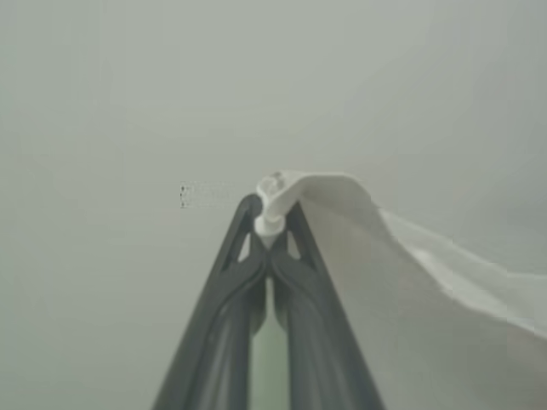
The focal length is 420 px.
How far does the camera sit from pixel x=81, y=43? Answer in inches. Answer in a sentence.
It's 24.2 inches away.

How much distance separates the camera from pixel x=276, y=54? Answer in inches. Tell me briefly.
About 27.0 inches from the camera.

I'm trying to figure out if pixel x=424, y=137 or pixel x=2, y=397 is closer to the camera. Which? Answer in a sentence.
Pixel x=2, y=397 is nearer.

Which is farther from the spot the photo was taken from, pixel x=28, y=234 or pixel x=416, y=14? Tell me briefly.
Farther: pixel x=416, y=14

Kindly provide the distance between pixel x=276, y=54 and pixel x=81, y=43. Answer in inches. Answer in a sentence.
It comes to 11.9 inches.

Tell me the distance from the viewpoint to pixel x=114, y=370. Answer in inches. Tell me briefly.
23.8 inches.

